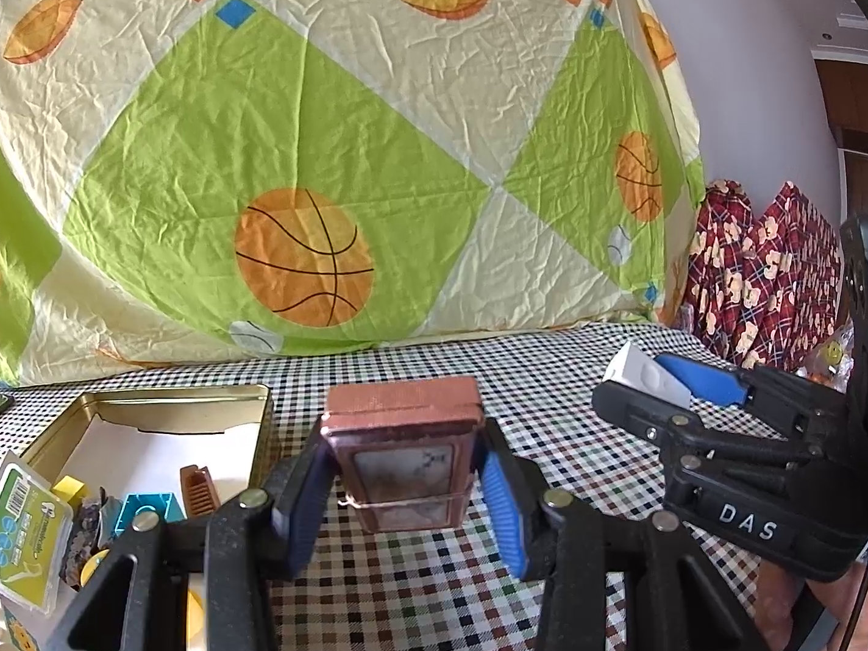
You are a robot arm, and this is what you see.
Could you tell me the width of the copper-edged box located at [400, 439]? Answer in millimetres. about 37 mm
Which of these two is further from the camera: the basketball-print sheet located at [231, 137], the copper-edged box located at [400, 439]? the basketball-print sheet
